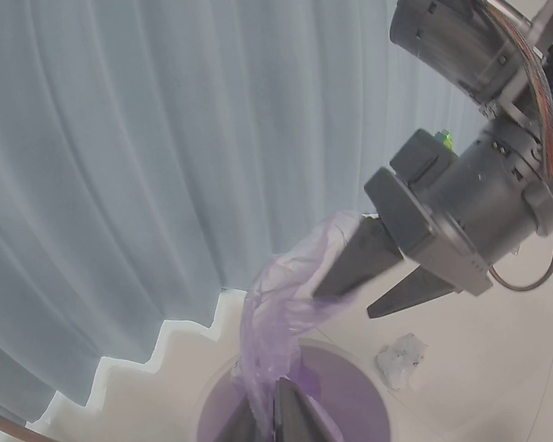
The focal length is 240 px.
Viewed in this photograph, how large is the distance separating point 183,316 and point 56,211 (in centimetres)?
38.6

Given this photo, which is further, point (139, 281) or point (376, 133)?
point (376, 133)

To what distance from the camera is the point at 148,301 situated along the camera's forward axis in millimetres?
525

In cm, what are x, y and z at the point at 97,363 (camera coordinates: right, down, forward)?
(-47.8, 36.0, 45.1)

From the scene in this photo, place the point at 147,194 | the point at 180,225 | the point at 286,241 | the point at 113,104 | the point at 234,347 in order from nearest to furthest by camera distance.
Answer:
the point at 113,104
the point at 147,194
the point at 180,225
the point at 234,347
the point at 286,241

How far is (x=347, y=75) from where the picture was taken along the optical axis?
571 millimetres

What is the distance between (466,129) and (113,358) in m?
1.999

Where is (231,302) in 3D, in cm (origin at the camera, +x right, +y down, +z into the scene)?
(-12.8, 22.8, 63.6)

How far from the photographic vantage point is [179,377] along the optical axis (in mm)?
449

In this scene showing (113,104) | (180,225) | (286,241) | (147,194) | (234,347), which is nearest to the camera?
(113,104)

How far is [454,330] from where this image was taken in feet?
1.507

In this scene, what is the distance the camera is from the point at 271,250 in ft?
2.284

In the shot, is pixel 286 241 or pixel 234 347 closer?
pixel 234 347

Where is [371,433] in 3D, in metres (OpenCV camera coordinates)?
(0.116, 0.241, 0.196)

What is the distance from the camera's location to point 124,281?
0.451 metres

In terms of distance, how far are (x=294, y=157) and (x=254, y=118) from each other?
130mm

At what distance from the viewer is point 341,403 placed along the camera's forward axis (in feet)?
0.839

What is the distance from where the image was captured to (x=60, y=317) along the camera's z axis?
1.252ft

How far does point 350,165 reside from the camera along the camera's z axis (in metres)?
0.696

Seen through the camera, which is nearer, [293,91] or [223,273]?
[293,91]

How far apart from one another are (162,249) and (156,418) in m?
0.376

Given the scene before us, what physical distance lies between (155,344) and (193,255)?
0.275 m
